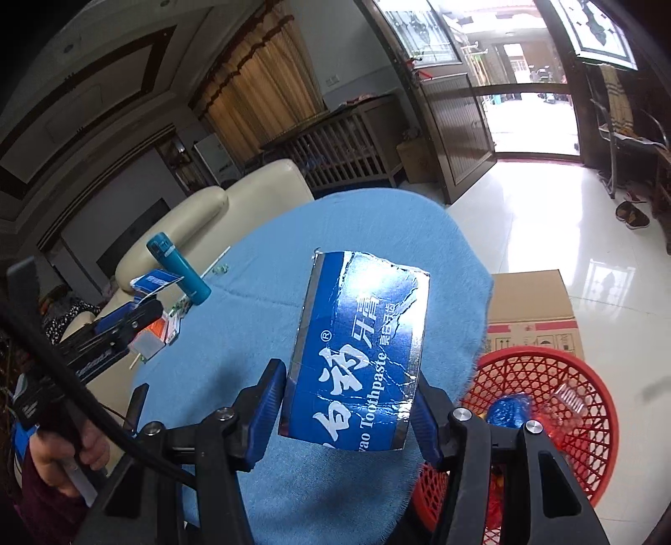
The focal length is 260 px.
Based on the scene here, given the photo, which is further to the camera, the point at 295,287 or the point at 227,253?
the point at 227,253

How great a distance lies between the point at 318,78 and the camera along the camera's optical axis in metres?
2.091

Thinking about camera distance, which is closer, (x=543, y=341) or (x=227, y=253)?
(x=543, y=341)

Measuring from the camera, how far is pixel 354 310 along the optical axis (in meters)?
0.099

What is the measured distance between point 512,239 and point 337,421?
1.435 meters

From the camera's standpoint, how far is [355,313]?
99mm

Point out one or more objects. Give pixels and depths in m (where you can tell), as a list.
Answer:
- cardboard carton (533,310): 0.394 m
- red basket (587,402)

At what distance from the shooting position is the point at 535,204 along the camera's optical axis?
1220mm

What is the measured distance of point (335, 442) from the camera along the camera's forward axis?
0.086 metres

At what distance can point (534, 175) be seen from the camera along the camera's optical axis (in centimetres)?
142.7

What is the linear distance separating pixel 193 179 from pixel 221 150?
2.392ft

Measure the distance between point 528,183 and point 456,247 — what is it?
5.821 ft

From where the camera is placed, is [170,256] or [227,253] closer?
[170,256]

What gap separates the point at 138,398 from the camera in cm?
43.3

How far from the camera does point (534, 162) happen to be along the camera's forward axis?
1.571m

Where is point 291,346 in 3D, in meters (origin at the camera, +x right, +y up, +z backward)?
(-0.068, -0.072, -0.355)

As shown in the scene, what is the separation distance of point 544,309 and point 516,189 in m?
1.575

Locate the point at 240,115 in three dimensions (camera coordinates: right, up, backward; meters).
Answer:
(-1.487, 2.726, -2.974)
